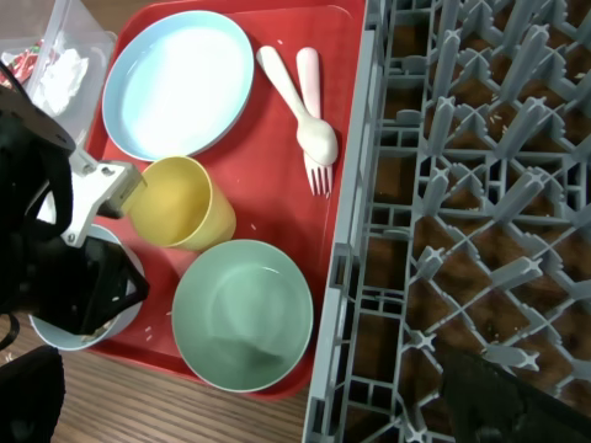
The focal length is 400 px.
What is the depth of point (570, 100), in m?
0.321
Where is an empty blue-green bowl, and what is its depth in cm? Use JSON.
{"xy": [240, 313], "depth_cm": 36.2}
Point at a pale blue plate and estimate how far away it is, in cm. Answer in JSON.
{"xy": [179, 84], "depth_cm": 45.6}
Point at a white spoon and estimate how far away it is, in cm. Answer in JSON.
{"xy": [296, 101], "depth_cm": 39.8}
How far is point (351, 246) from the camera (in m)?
0.265
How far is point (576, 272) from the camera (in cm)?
29.2
